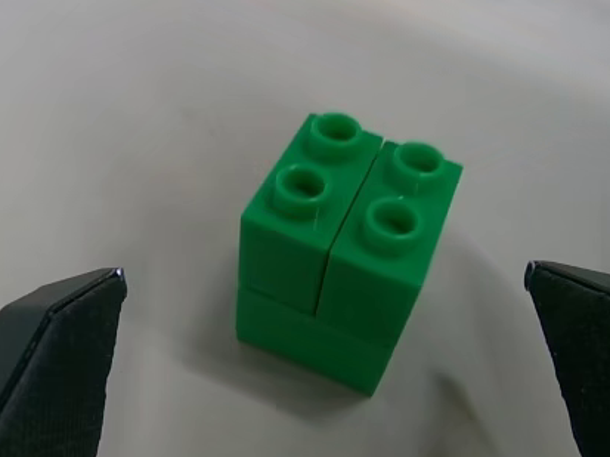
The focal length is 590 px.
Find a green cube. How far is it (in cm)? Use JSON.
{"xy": [291, 224], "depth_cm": 9.6}
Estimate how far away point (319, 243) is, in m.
0.094
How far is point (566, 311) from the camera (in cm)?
9.1
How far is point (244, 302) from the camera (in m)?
0.109
